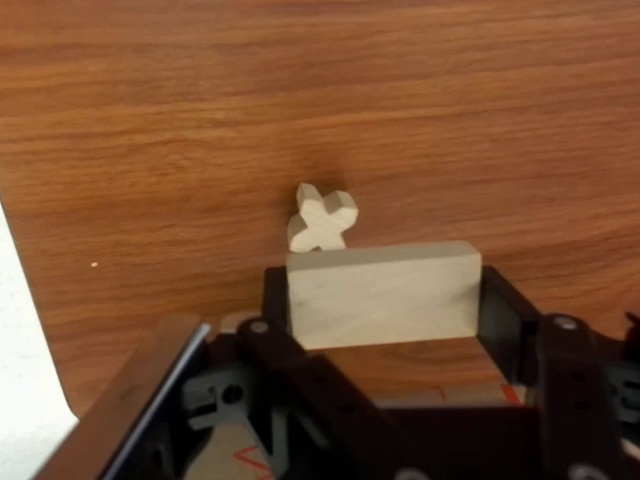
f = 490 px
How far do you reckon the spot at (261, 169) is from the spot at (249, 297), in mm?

64

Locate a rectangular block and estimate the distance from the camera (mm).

(385, 297), 144 mm

